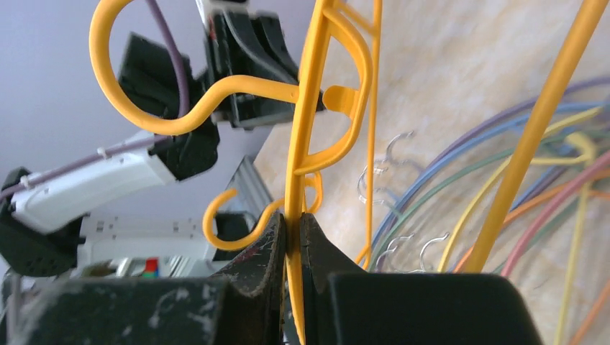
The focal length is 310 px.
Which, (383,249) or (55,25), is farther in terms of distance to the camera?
(55,25)

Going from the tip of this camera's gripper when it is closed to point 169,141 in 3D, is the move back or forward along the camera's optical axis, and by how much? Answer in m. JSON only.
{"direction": "forward", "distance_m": 0.212}

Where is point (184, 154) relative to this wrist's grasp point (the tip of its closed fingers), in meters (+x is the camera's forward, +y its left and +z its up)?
(0.220, 0.140, 0.045)

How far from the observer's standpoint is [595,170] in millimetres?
287

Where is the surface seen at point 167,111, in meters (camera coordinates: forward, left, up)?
(0.333, 0.148, 0.068)

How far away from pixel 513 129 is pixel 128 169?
1.500ft

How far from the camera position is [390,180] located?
0.47 meters

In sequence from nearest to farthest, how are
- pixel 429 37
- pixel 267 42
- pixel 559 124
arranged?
pixel 267 42, pixel 559 124, pixel 429 37

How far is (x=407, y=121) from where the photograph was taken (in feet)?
1.56

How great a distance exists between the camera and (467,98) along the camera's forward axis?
41.1 centimetres

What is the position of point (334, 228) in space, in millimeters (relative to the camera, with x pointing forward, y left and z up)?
(538, -51, -92)

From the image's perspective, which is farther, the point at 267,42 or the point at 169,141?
the point at 169,141

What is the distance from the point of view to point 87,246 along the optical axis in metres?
0.43

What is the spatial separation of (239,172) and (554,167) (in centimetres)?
70.0

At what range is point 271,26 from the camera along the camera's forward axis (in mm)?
281

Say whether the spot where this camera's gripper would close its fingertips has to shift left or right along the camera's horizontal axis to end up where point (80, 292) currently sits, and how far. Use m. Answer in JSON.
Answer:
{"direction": "left", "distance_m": 0.020}

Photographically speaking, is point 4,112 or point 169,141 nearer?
point 169,141

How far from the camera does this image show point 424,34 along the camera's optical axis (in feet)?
1.62

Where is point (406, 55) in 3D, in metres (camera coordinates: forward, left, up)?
(0.510, -0.167, 0.196)

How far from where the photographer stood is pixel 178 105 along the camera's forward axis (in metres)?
0.33

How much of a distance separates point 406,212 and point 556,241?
17.1 cm

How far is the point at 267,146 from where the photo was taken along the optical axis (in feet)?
2.58

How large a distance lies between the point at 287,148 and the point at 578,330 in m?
0.56

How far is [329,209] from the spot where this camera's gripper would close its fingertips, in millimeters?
413

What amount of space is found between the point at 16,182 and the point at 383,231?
478 millimetres

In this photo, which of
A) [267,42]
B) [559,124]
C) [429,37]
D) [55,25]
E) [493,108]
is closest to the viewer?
[267,42]

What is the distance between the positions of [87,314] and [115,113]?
0.75 meters
